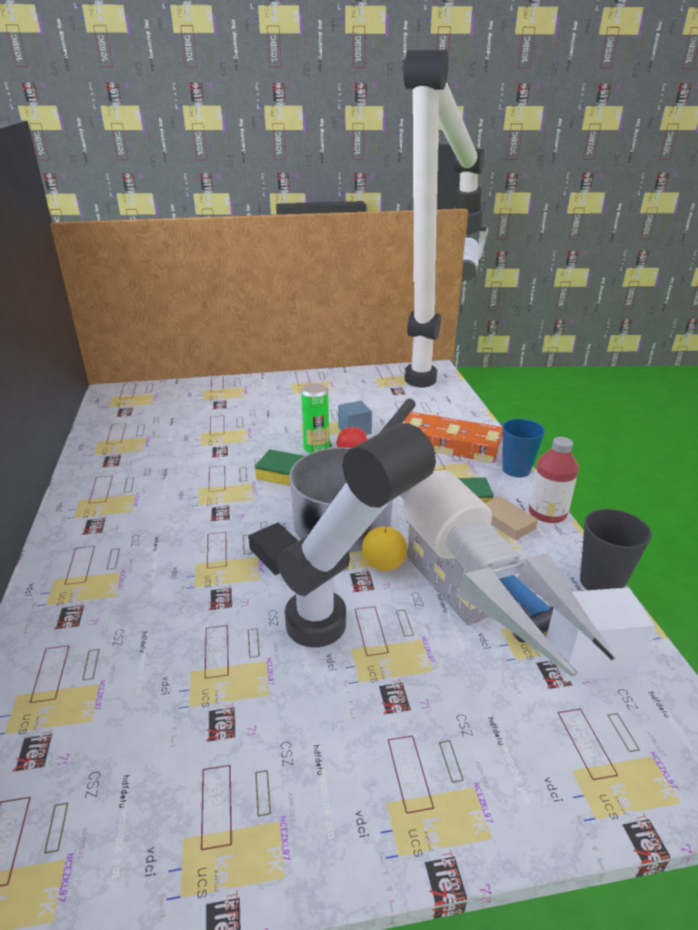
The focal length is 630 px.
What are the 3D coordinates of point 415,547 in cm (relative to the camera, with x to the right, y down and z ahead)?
(10.1, 12.4, 94.7)

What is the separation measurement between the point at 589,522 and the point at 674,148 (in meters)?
3.143

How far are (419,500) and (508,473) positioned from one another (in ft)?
1.831

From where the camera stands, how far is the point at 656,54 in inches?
117.32

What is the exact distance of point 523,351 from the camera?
377.6cm

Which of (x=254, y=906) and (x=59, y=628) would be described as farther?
(x=59, y=628)

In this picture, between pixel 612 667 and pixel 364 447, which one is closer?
pixel 364 447

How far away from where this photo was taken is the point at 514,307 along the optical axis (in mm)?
3629

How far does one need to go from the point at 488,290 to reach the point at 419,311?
7.694 ft

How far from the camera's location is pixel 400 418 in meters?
1.137

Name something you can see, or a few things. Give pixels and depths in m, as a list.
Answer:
- box [511, 518]: 1.036 m
- cup [609, 558]: 0.863 m

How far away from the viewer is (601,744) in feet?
2.341

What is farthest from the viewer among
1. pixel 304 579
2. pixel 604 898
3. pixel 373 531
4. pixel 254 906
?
pixel 604 898

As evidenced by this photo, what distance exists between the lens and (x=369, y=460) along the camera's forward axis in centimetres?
58.7

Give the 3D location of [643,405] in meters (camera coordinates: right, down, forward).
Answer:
(1.601, -0.323, 3.401)

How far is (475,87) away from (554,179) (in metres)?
0.616

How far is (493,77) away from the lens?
301.4 centimetres

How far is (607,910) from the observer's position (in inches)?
53.76
